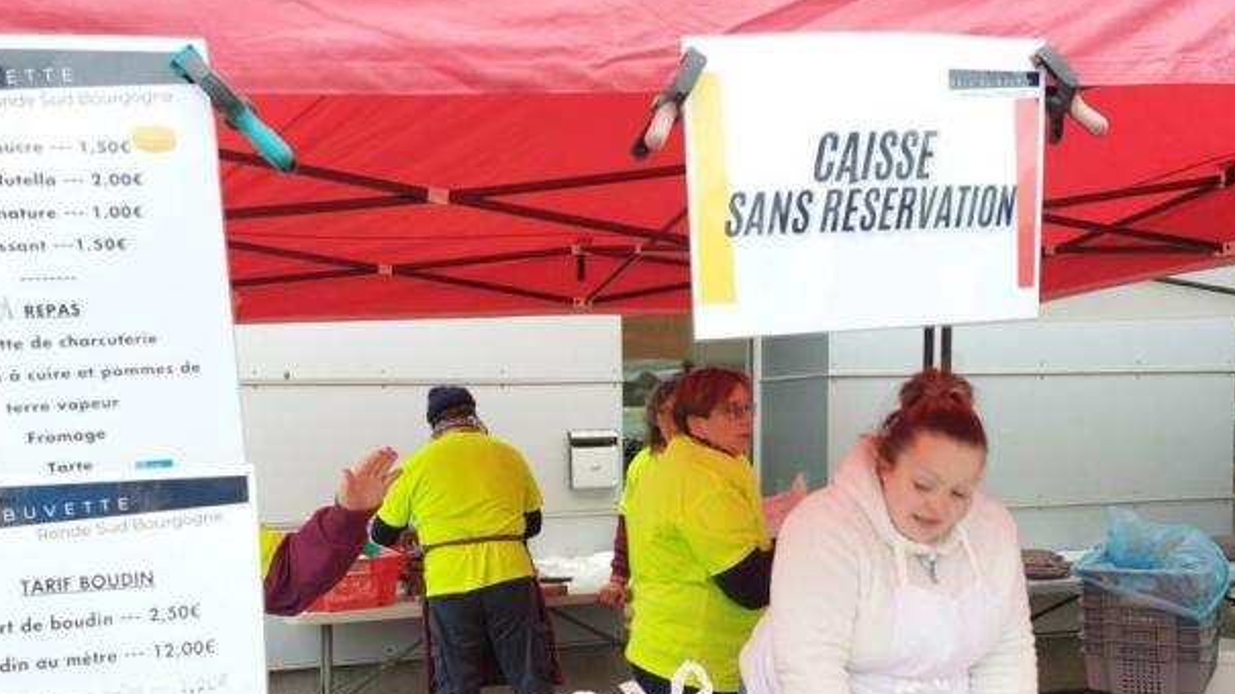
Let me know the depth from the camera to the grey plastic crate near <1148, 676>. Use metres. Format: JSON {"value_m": 4.62}
